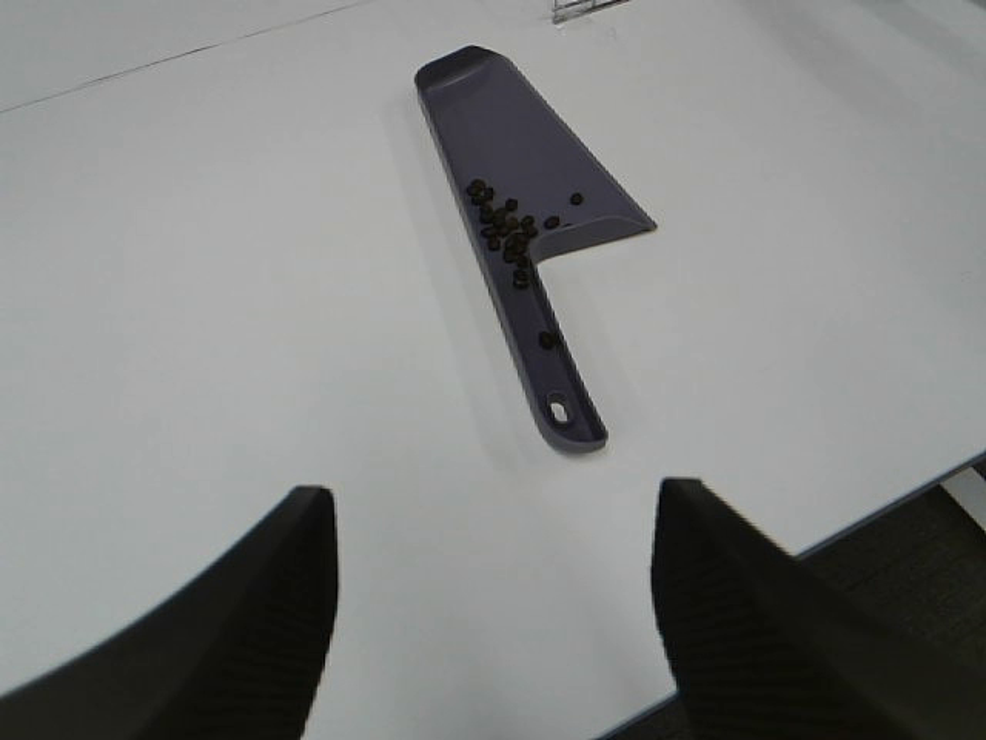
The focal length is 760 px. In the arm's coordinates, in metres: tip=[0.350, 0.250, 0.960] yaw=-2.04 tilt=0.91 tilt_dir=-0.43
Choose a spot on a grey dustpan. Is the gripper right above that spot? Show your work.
Grey dustpan: at (516, 130)
Going straight down, the gripper lands at: (500, 700)
Error right in the image ≈ 0.011 m
Error up in the image ≈ 0.360 m
Image right, in the arm's axes = (cos(yaw), sin(yaw)) = (cos(-2.04), sin(-2.04)) = (-0.452, -0.892)
Image up, in the arm's axes = (-sin(yaw), cos(yaw)) = (0.892, -0.452)
Move = error right × image right + error up × image up = 0.011 × (-0.452, -0.892) + 0.360 × (0.892, -0.452) = (0.316, -0.173) m
New position = tip + move = (0.350, 0.250) + (0.316, -0.173) = (0.666, 0.077) m
Distance to move = √(0.316² + (-0.173)²) = 0.360 m
Lined up (within 0.02 m)? 0.360 ≥ 0.02, so no
